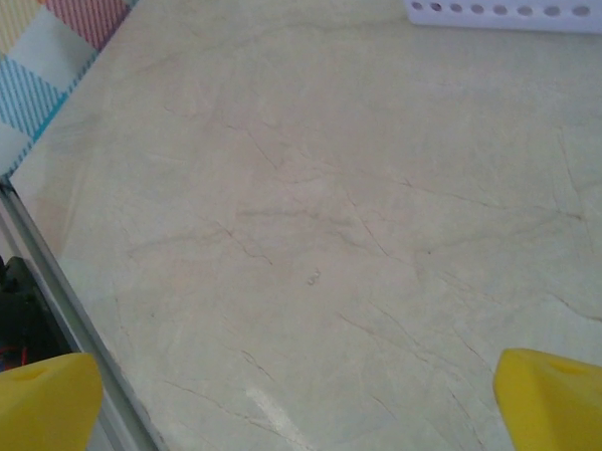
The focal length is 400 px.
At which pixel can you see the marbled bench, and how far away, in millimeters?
(325,182), 300 millimeters

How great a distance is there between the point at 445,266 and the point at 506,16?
6.71 inches

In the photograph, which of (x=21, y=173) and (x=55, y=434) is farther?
(x=21, y=173)

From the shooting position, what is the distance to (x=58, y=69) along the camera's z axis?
23.36 inches

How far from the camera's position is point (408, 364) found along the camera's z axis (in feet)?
0.750

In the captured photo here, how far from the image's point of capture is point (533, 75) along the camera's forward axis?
25.4 centimetres

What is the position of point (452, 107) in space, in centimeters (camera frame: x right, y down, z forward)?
(10.4, -8.1, 27.3)

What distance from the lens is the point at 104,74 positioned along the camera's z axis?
54.2cm

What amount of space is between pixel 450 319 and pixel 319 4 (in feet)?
1.029

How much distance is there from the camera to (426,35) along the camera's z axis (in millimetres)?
305

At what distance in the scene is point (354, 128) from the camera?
0.307m

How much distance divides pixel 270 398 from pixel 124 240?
22.6cm

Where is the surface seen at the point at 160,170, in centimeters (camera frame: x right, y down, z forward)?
(-14.5, -5.7, 40.2)

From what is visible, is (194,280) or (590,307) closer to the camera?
(590,307)

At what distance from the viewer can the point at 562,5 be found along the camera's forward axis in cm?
23.3

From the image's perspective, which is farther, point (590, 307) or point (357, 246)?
point (357, 246)

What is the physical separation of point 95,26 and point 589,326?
28.09 inches

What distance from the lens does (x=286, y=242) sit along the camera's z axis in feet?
0.976
